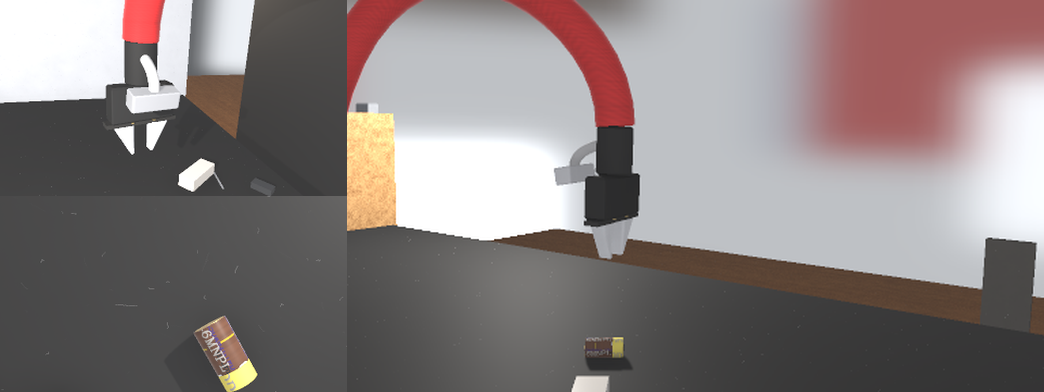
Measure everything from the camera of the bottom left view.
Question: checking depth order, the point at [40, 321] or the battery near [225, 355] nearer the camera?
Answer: The battery near [225, 355]

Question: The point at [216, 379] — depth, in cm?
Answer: 22.8 cm

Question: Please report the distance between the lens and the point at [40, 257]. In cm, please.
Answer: 25.6 cm

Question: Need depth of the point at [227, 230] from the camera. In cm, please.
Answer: 22.2 cm

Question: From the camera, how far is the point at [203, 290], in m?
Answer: 0.228 m

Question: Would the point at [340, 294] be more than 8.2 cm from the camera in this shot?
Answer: Yes

